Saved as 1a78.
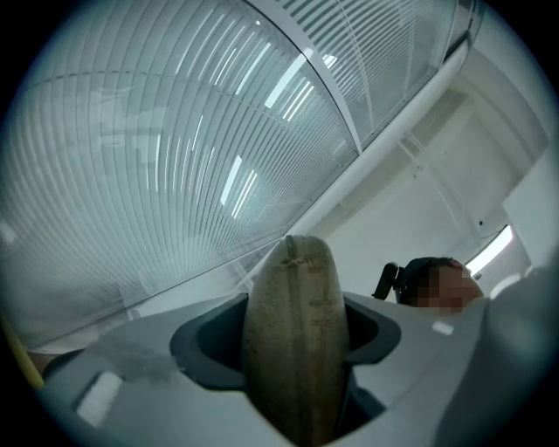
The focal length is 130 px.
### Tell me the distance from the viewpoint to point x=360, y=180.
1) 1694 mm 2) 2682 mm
1) 1694 mm

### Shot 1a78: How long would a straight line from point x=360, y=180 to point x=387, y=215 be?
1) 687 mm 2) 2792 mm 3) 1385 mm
1) 687 mm

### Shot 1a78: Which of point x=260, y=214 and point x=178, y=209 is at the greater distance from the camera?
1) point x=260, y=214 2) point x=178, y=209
1) point x=260, y=214

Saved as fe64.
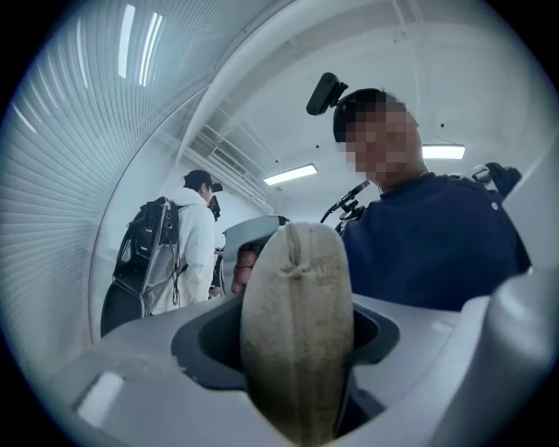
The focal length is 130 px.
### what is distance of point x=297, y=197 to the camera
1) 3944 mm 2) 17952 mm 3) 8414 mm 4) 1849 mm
1) 3944 mm

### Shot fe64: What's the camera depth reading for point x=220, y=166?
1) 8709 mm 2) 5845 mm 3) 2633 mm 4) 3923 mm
3) 2633 mm

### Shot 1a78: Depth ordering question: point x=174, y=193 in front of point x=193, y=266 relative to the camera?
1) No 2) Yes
2) Yes

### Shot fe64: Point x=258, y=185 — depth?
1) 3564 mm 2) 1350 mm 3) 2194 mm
1) 3564 mm

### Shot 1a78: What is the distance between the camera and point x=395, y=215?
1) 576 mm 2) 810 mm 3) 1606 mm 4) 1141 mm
3) 1606 mm

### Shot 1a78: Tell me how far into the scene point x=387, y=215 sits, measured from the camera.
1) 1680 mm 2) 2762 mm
1) 1680 mm

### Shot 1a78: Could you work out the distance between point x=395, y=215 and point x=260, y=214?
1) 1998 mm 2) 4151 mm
1) 1998 mm

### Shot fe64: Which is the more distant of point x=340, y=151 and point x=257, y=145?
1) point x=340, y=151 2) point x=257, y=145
2) point x=257, y=145

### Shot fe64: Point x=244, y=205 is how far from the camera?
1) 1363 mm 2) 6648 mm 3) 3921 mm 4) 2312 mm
3) 3921 mm

